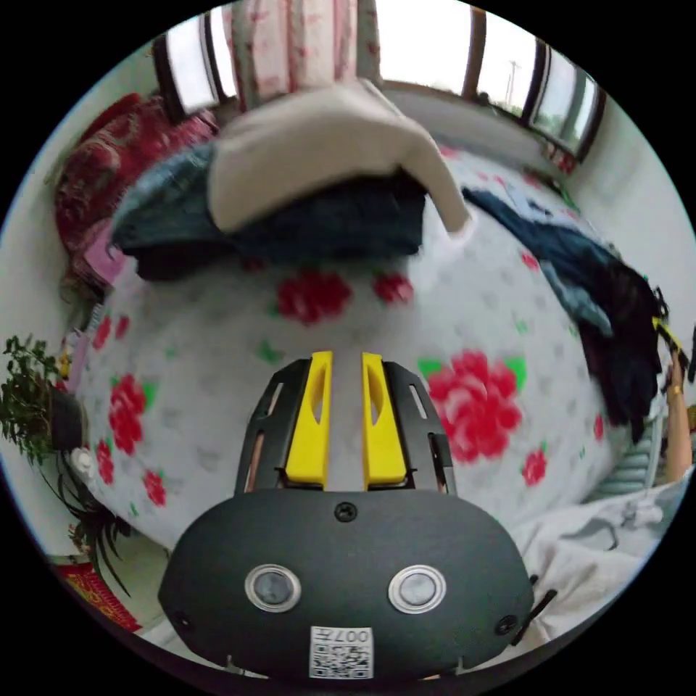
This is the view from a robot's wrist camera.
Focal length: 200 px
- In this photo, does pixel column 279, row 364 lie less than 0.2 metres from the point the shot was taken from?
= Nope.
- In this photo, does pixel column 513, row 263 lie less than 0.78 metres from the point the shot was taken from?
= Yep.
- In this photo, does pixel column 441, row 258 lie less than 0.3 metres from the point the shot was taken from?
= Nope.
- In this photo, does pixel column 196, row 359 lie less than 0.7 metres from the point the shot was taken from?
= Yep.
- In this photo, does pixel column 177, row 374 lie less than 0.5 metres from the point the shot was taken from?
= Yep.
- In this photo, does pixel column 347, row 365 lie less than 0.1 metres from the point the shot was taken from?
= Nope.
